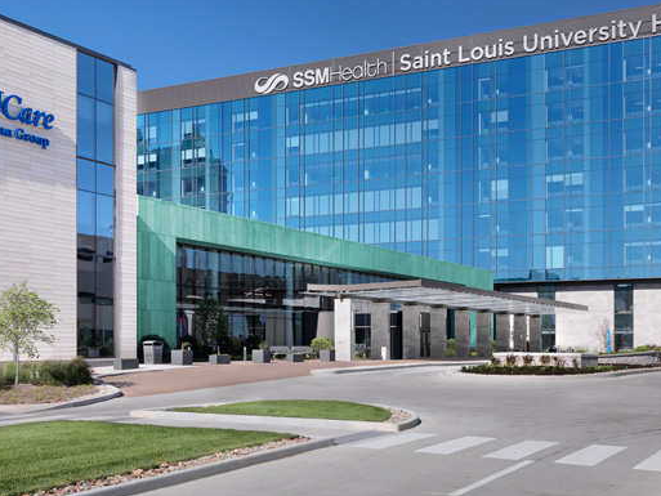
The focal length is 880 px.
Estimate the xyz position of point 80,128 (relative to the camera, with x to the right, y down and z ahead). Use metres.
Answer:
(-12.41, -6.01, 44.75)

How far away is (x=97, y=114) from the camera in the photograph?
45.9 m

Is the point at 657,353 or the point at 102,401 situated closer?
the point at 102,401

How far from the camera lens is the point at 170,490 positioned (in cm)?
1199

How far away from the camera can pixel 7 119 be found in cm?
4056

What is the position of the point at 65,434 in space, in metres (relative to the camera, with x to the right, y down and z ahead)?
(-4.90, 3.45, 17.07)

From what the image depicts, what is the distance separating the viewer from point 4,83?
40461 mm

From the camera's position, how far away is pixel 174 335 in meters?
52.9

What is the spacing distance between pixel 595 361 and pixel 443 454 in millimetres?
30704

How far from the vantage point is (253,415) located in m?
20.7

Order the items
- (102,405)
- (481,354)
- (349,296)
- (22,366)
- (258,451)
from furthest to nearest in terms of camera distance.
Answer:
(481,354), (349,296), (22,366), (102,405), (258,451)

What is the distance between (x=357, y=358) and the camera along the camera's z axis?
57.8 meters

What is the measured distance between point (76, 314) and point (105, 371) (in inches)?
143

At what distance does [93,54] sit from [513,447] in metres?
36.3

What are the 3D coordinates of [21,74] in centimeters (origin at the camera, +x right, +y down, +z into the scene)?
(-1420, -805, 4140)

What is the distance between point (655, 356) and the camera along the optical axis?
54.1 meters

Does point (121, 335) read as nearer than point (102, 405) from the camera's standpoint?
No

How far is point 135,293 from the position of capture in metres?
48.1

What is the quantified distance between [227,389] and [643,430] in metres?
16.1

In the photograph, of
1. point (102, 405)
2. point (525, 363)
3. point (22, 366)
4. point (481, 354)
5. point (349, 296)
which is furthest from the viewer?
point (481, 354)

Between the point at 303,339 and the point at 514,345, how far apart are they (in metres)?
23.8

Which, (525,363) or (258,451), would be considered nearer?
(258,451)

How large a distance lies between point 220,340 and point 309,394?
2798 cm
